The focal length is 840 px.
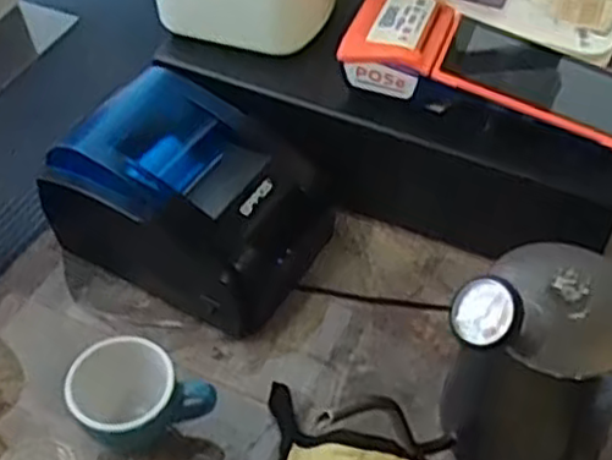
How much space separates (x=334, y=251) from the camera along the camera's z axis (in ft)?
2.090

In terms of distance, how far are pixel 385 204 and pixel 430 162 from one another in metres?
0.063

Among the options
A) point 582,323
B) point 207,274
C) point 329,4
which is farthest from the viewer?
point 329,4

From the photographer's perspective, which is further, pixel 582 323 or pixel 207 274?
pixel 207 274

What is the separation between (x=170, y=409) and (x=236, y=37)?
28.4 cm

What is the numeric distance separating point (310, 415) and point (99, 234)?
0.193 meters

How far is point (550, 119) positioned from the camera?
563 mm

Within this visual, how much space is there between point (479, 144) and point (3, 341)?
0.358m

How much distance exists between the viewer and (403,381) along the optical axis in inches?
22.38

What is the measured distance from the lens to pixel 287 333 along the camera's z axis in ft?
1.953

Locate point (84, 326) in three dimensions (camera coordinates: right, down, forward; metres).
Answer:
(-0.156, 0.068, 0.594)

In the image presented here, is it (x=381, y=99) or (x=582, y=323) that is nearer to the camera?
(x=582, y=323)

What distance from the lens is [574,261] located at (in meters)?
0.463

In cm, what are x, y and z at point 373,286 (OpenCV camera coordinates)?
(5.0, 4.2, 62.1)

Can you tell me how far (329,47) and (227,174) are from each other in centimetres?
12.9

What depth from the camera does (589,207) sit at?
0.564 m

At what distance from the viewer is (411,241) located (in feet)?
2.146

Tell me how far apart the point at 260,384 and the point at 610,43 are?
1.189 ft

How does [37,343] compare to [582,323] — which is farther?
[37,343]

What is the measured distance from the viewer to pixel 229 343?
590 millimetres

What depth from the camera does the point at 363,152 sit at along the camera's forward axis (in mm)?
614

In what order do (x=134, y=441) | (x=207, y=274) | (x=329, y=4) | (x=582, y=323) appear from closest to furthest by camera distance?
(x=582, y=323) < (x=134, y=441) < (x=207, y=274) < (x=329, y=4)

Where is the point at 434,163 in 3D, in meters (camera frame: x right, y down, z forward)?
(0.091, -0.047, 0.595)
